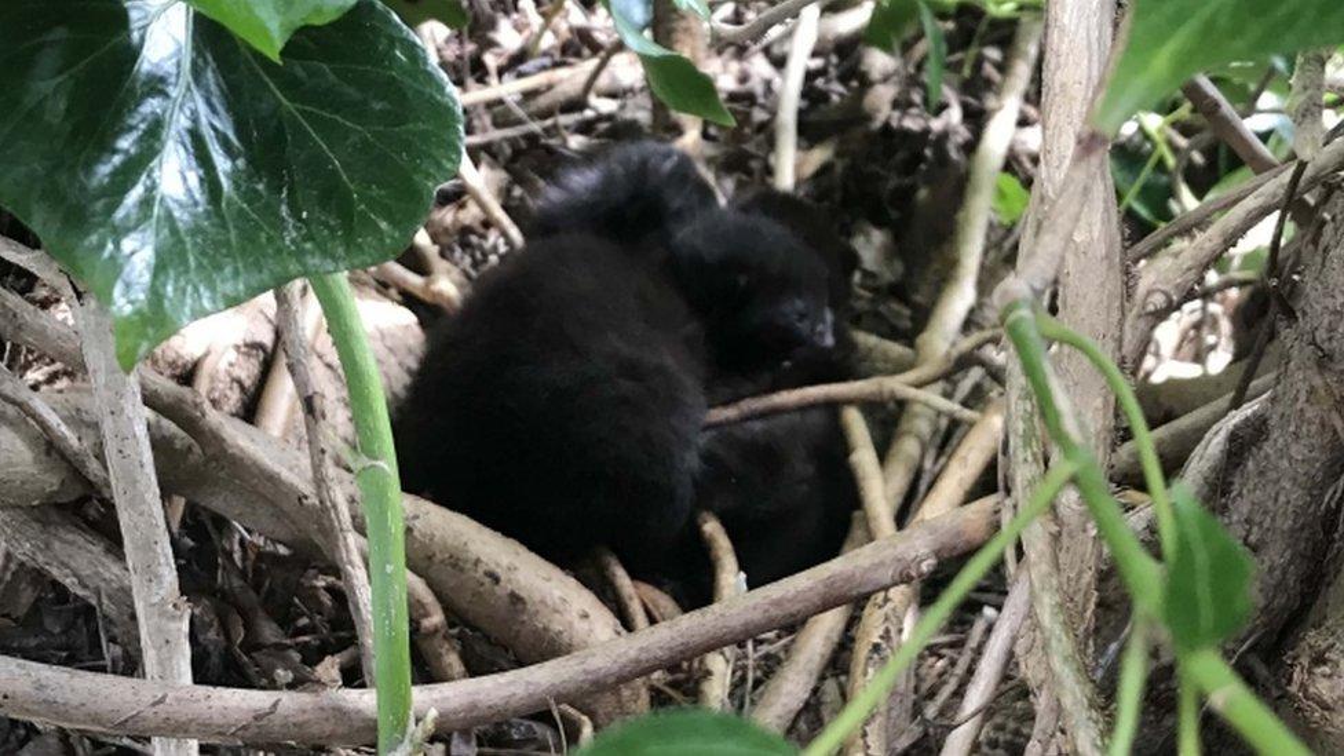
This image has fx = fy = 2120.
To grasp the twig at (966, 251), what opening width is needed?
Probably around 17 millimeters.
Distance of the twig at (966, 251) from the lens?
About 1190 millimeters from the camera.
